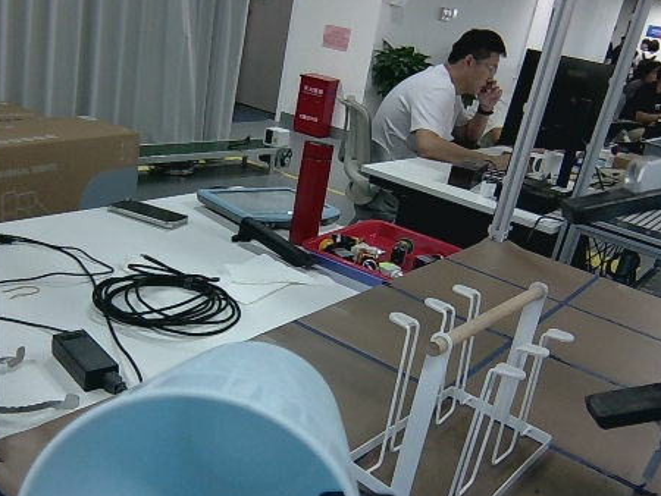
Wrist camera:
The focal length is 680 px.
the spot at (536, 292) camera depth	0.717 m
far object the spot at (340, 260) vs the spot at (37, 351)	the spot at (340, 260)
nearer to lens (the spot at (209, 250) / the spot at (654, 332))	the spot at (654, 332)
